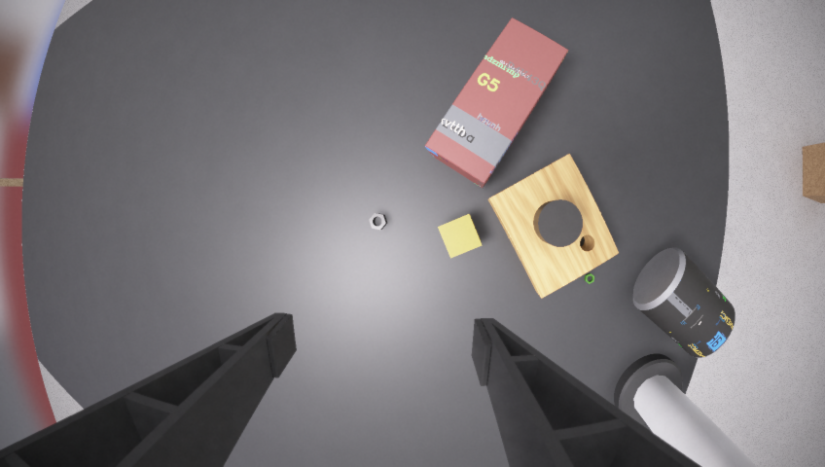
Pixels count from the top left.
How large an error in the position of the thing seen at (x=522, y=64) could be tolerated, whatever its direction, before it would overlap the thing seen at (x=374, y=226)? 0.079 m.
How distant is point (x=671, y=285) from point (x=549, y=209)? 0.139 m.
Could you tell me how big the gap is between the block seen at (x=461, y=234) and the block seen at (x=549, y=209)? 0.024 m.
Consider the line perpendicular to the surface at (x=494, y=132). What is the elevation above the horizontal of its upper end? 90 degrees.
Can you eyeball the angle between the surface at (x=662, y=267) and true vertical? 0 degrees.
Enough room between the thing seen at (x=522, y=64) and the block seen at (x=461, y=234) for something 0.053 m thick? No.
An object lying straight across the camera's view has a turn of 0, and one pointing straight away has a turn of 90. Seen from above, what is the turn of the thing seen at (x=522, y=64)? 57 degrees.
